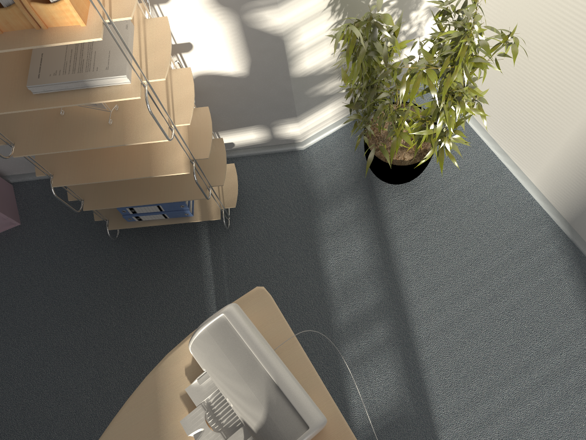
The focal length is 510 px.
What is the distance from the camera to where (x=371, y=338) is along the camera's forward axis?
2.26m

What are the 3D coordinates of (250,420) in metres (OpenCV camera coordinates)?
(-0.11, 0.55, 1.38)

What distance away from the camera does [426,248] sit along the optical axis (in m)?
2.38

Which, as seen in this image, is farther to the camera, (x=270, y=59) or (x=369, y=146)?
(x=369, y=146)

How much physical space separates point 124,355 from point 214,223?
749 mm

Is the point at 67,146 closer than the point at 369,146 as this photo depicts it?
Yes

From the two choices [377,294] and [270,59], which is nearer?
[270,59]

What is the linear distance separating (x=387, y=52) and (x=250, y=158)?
1.16m

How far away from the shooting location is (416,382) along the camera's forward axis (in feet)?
7.15

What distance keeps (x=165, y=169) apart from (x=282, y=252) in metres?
0.75

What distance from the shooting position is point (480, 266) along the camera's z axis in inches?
91.6

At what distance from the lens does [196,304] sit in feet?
7.88

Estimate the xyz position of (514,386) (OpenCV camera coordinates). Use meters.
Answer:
(0.93, 0.70, 2.13)

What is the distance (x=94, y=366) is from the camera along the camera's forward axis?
234 centimetres

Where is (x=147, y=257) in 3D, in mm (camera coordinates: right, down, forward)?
(-717, 185, 2510)

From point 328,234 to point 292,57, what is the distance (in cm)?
86

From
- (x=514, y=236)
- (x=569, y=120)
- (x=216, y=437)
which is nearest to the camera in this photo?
(x=216, y=437)

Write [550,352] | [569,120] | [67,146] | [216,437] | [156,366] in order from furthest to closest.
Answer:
[550,352] → [569,120] → [67,146] → [156,366] → [216,437]

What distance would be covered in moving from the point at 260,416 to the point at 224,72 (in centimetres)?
133

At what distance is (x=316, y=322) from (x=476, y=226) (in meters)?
0.88

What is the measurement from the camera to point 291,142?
262 centimetres

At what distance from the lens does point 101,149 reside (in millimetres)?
2012

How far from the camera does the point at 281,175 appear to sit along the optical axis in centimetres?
260
